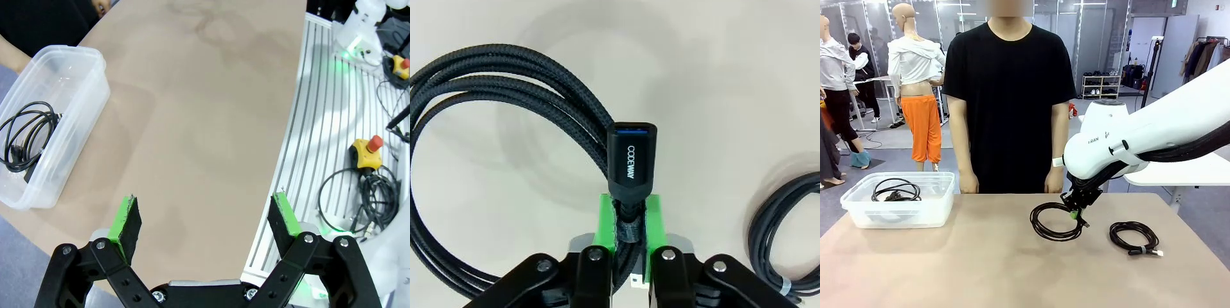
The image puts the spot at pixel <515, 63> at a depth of 136mm.
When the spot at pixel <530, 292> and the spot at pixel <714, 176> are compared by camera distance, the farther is the spot at pixel <714, 176>.
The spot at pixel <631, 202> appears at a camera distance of 133mm.
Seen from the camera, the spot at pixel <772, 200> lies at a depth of 240mm.
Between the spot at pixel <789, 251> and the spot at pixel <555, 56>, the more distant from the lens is the spot at pixel <789, 251>.
